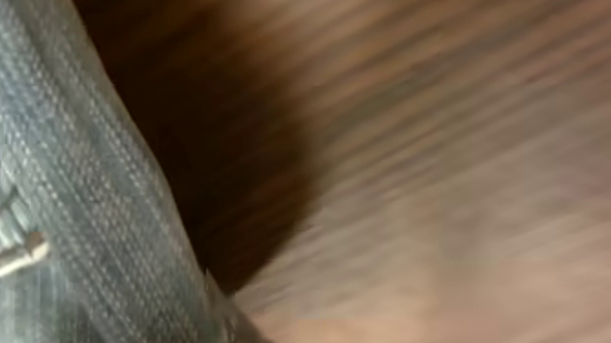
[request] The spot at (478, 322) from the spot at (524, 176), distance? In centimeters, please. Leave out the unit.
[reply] 5.0
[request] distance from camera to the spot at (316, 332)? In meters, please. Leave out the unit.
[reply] 0.197
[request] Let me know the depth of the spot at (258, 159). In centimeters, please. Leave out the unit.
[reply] 17.0
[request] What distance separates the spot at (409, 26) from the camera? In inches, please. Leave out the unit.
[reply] 6.0
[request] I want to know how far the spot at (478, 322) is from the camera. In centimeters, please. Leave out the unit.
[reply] 19.0
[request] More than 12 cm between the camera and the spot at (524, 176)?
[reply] Yes.
